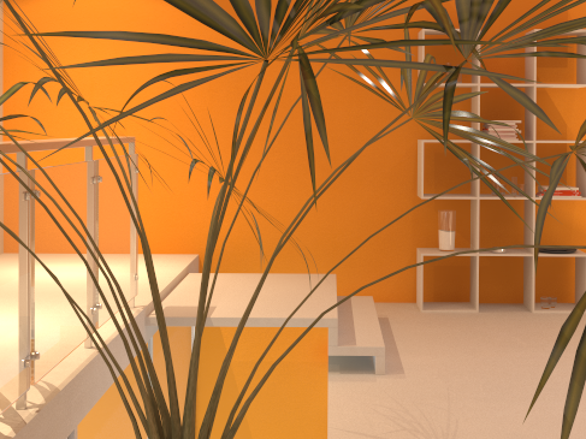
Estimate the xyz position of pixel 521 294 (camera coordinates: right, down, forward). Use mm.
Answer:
(1698, 551, 7943)

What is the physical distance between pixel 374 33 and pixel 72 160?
244 centimetres

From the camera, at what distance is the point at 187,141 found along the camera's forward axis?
7.93 meters

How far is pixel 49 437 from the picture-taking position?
3812 millimetres

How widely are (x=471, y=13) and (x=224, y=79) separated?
5905mm

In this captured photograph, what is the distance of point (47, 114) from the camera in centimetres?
794

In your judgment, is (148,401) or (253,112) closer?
(148,401)

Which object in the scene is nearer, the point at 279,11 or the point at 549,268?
the point at 279,11

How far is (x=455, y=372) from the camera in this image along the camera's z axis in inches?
227

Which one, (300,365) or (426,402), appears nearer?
(426,402)

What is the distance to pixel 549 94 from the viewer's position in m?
7.81

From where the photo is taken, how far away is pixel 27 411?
12.0ft

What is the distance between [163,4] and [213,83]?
0.70m

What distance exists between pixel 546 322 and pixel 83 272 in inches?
149

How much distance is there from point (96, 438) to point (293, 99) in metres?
3.70

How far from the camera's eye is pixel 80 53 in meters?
7.90

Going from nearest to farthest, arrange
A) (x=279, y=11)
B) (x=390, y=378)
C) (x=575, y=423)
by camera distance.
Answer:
(x=279, y=11) → (x=575, y=423) → (x=390, y=378)

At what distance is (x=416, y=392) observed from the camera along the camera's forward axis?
210 inches

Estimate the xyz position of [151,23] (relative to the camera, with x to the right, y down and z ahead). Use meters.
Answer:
(-1.05, -1.45, 7.86)

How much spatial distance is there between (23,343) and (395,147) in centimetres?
470

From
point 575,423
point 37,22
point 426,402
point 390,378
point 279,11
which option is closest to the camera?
point 279,11

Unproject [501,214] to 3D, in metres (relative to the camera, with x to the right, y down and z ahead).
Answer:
(1.54, -0.04, 7.90)

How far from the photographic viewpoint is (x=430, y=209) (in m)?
7.91
